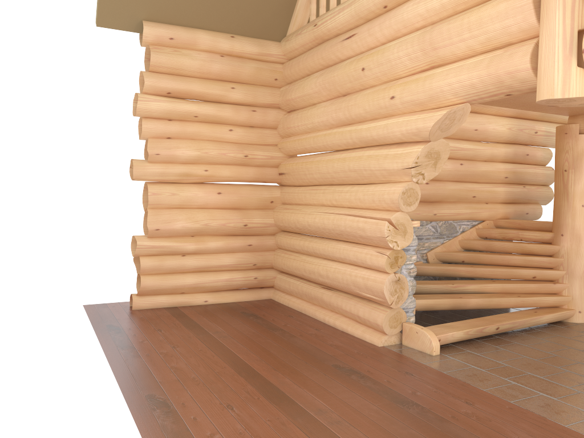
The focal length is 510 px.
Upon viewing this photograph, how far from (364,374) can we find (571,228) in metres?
4.35

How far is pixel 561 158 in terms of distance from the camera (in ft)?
24.7

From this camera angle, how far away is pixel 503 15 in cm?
449

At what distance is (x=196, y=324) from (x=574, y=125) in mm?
6116

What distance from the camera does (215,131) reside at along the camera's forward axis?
8147 millimetres

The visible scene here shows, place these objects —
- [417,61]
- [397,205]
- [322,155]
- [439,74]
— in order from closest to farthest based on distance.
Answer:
1. [439,74]
2. [417,61]
3. [397,205]
4. [322,155]

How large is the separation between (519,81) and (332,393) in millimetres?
3230

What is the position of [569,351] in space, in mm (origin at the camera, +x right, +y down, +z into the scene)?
(3294, 1574, 6004)

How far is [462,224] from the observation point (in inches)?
331

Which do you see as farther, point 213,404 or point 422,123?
point 422,123

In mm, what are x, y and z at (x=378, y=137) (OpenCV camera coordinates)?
(1063, -994, 6183)

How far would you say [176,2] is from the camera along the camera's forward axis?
7.58 metres

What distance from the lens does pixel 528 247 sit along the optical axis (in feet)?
25.5

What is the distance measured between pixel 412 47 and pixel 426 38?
0.23 metres

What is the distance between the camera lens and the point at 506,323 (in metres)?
6.55

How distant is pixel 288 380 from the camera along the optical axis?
4.93 metres

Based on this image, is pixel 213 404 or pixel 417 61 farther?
pixel 417 61

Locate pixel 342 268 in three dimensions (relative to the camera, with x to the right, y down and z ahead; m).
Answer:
(0.69, 0.68, 6.87)

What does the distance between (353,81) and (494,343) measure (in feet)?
12.4

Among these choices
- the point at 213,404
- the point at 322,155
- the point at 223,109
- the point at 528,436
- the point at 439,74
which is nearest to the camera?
the point at 528,436

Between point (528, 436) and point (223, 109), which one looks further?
point (223, 109)

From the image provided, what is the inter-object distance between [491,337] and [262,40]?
5.80 meters

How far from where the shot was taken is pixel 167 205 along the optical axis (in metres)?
7.93
